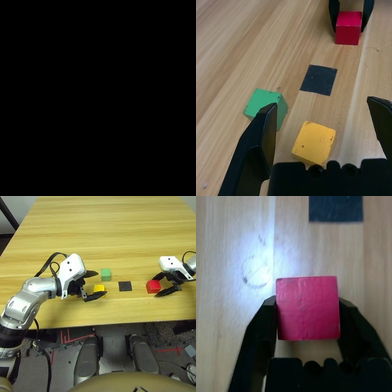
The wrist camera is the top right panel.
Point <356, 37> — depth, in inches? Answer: 10.8 inches
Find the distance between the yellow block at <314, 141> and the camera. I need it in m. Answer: 0.176 meters
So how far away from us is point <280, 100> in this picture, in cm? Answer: 21.8 centimeters
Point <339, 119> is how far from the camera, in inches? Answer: 8.8 inches
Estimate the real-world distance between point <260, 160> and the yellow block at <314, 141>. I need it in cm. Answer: 10.4 centimeters
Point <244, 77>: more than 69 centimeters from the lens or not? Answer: No
